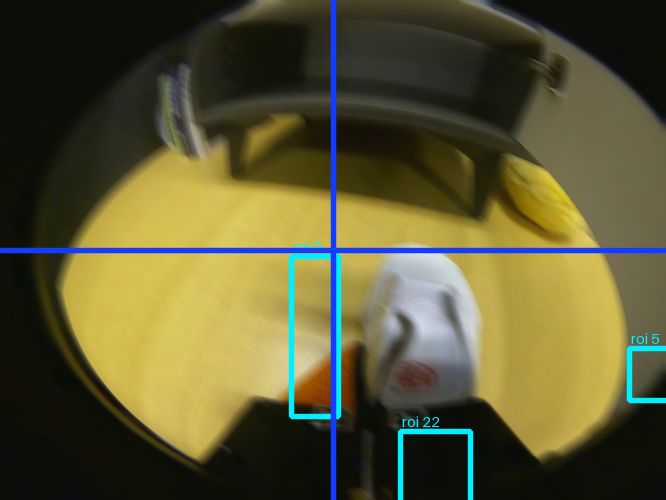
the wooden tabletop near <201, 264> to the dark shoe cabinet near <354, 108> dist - 20.9 cm
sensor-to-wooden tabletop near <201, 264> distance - 20.2 cm
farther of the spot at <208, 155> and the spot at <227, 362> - the spot at <208, 155>
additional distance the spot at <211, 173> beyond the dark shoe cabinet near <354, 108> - 16.2 cm
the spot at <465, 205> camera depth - 22.0 cm
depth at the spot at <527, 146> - 9.9 cm
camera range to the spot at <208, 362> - 14.4 cm
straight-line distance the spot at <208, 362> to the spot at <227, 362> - 2.1 cm
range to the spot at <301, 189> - 25.1 cm
